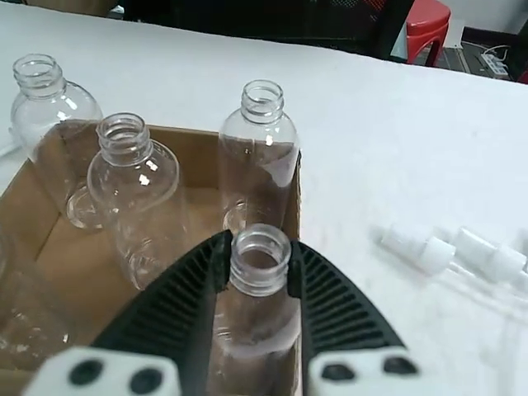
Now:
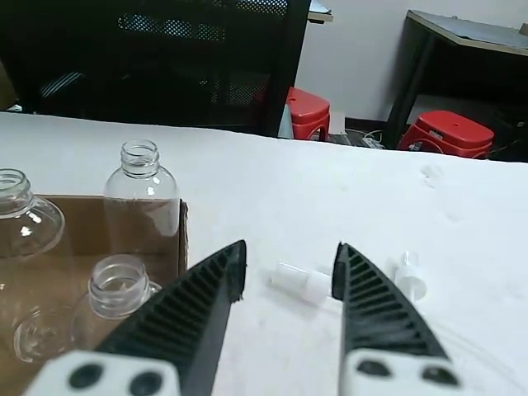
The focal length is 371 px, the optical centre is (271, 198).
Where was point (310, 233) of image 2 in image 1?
[429, 186]
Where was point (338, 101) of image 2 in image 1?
[459, 6]
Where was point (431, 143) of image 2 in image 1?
out of view
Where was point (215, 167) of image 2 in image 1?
[324, 96]
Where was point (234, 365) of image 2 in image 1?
hidden
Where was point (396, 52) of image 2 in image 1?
out of view
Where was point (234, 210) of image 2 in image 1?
[343, 151]
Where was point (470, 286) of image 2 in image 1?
out of view
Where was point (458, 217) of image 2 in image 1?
out of view
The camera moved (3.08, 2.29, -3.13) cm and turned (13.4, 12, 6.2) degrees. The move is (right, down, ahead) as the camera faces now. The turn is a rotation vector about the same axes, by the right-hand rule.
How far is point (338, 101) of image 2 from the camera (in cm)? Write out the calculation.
In image 1: (459, 6)
Lens distortion: small
With the camera's turn undone = (459, 6) rotated by (-13.4, -12, -6.2) degrees = (344, 103)
Parallax in x = 344 − 338 = 6 px, too small to triangulate
Estimated depth ≈ 217.7 cm
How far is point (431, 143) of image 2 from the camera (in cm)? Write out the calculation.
In image 1: out of view, so can't triangulate
Estimated depth ≈ 158.6 cm
